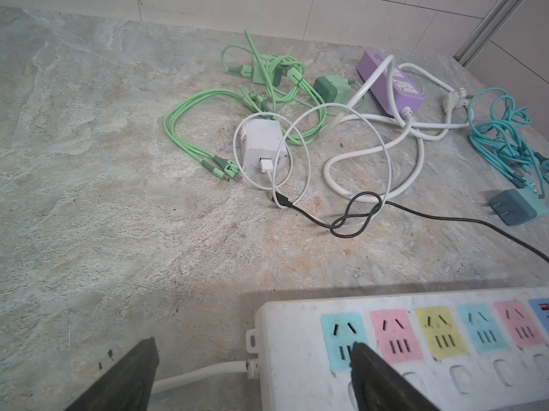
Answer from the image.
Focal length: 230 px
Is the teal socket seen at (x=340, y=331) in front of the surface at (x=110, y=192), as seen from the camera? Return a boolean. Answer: true
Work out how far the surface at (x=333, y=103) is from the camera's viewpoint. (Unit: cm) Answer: The camera is 36.0cm from the surface at (x=333, y=103).
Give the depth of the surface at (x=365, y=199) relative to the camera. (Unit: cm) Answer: It's roughly 28.3cm from the lens.
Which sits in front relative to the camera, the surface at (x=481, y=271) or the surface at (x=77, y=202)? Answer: The closer one is the surface at (x=77, y=202).
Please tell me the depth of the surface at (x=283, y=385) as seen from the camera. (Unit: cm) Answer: The depth is 14.2cm.
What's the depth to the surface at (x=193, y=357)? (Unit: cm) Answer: Its depth is about 16.0cm.
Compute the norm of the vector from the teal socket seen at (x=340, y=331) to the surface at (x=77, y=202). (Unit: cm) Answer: Close to 25.2cm.
